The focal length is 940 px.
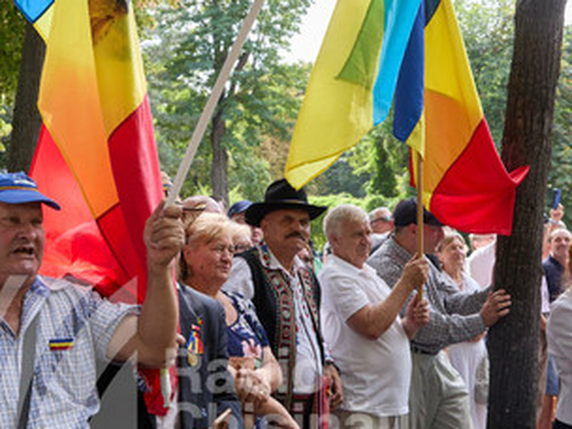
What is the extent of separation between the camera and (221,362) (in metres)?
4.17

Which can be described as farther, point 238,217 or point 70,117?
point 238,217

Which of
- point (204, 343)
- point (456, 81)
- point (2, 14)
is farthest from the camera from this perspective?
point (2, 14)

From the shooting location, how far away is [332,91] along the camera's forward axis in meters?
3.82

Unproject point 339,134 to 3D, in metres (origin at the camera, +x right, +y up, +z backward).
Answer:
(0.21, 0.32, -3.75)

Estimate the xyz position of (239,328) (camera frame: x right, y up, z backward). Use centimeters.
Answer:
(-22, -54, -452)

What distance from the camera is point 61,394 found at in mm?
3249

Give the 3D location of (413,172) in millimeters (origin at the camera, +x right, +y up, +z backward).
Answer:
(685, 234, -5181)

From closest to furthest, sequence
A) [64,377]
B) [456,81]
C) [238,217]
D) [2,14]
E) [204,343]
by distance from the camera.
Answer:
[64,377] → [204,343] → [456,81] → [238,217] → [2,14]

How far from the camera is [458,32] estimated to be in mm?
5120

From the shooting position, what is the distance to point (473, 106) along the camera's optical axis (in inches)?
205

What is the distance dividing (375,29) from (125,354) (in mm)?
1659

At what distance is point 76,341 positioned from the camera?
3390 millimetres

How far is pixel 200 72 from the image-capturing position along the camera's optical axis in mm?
38098

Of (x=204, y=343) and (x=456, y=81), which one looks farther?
(x=456, y=81)

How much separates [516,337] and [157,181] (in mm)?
3198

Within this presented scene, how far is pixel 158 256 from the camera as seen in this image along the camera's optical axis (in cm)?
318

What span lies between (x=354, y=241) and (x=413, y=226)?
91 centimetres

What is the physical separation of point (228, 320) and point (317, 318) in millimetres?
1013

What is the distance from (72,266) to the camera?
3.87 m

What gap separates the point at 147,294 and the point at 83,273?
0.55m

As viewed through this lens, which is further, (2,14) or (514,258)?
(2,14)

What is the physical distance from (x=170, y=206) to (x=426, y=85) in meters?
2.48
